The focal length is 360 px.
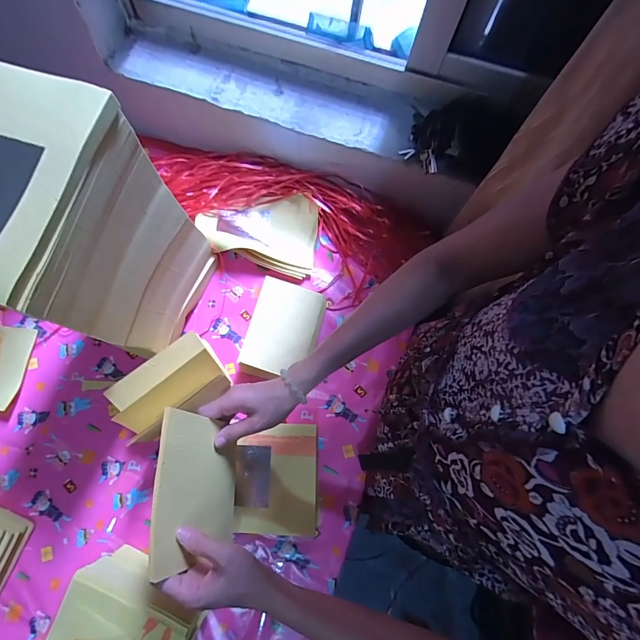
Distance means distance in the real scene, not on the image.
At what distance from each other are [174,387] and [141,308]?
0.429 ft

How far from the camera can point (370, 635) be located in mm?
323

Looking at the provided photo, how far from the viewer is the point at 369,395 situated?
65.4 cm

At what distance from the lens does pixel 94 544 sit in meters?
0.524

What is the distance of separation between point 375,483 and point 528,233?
0.382m

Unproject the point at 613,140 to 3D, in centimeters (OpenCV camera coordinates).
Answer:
(19.1, -11.6, 27.1)

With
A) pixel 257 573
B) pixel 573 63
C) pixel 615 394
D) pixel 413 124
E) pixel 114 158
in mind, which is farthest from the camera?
pixel 413 124

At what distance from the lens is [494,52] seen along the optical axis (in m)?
0.596

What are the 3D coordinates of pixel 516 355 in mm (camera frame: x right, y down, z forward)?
(136, 27, 267)

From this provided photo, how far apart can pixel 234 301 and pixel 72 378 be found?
33.2 centimetres

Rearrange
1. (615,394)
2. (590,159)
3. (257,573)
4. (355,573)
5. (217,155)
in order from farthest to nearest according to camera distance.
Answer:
(355,573), (217,155), (257,573), (590,159), (615,394)

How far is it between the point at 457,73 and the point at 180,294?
0.561 m

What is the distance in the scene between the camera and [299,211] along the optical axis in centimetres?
75.6

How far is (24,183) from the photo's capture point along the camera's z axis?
0.337 metres

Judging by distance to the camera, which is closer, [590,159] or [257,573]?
[590,159]

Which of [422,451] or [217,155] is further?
[217,155]

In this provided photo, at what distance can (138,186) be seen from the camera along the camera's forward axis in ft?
1.422

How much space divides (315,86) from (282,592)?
2.558ft

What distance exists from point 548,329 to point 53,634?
623 mm

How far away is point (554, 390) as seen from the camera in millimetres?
244

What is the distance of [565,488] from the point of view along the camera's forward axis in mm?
212

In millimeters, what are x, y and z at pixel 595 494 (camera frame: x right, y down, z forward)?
(146, 95, 201)

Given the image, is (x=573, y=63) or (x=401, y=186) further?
(x=401, y=186)
